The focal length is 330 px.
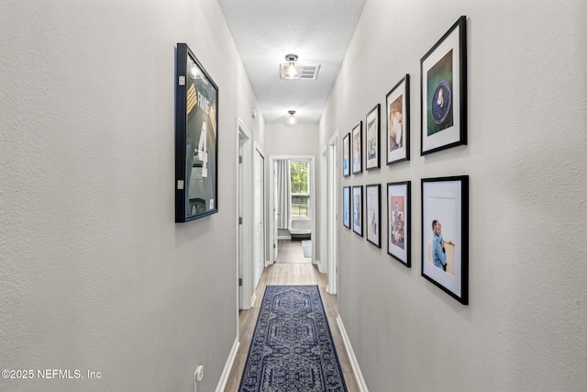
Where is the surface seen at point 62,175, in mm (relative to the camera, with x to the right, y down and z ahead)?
(-501, -44, 715)

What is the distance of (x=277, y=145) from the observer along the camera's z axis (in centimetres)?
581

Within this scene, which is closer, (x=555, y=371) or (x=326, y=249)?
(x=555, y=371)

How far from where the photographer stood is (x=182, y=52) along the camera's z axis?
1.40 metres

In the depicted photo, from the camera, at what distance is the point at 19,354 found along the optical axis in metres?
0.60

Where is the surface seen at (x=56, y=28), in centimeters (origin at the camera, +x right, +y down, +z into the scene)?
(-50, -35, 69)

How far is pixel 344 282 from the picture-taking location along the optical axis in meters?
3.10

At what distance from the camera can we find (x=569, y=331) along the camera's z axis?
1.96 ft

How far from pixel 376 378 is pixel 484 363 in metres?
1.24

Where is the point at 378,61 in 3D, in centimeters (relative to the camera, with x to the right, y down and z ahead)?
(49, -78, 190)

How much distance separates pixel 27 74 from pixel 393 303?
5.23 feet

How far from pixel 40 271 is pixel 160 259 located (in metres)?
0.60

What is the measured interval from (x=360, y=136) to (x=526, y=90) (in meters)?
1.64

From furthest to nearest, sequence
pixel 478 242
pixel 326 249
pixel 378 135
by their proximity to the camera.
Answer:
pixel 326 249 > pixel 378 135 > pixel 478 242

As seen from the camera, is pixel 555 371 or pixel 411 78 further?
pixel 411 78

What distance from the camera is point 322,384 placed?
2.33 metres

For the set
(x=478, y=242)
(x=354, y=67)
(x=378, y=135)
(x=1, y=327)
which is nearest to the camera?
(x=1, y=327)

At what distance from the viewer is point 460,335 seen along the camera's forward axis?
3.15 feet

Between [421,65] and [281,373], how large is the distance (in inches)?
89.5

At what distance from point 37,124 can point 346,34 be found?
2.50 meters

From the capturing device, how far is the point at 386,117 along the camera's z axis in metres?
1.71

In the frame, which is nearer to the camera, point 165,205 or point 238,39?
point 165,205

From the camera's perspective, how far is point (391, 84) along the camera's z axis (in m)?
1.65
